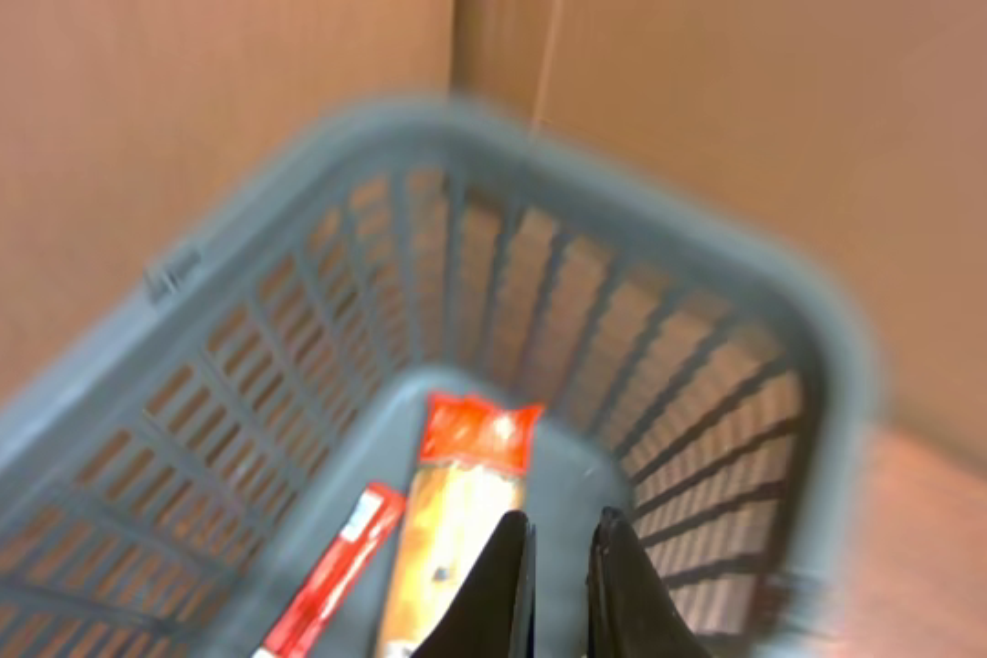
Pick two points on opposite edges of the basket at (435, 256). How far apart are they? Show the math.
Physical size ~ 35.5 cm
Opposite edges: (41, 378), (870, 378)
Size in pixels = 870 - 41 = 829 px
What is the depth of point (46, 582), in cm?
25.7
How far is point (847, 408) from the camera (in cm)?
27.0
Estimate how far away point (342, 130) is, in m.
0.309
